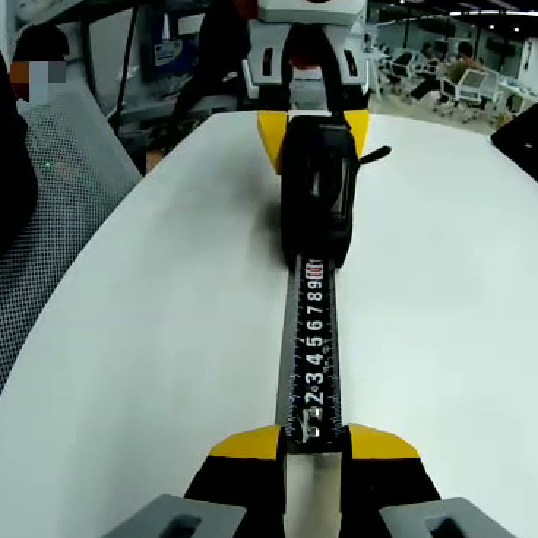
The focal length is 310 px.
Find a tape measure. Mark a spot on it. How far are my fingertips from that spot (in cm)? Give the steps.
Where the fingertips would meet: pixel (324, 415), depth ≈ 12.5 cm
Tape measure: pixel (313, 414), depth ≈ 12.1 cm
Forward = object depth - fingertip depth = 12.1 - 12.5 = -0.4 cm
Right of the fingertips ≈ -0.5 cm
Down from the fingertips ≈ -0.3 cm
Total distance = √(forward² + right² + down²) = √((-0.4)² + (-0.5)² + (-0.3)²) = 0.7 cm
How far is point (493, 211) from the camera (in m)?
0.28
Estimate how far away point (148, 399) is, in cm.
13.2
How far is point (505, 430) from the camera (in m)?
0.13
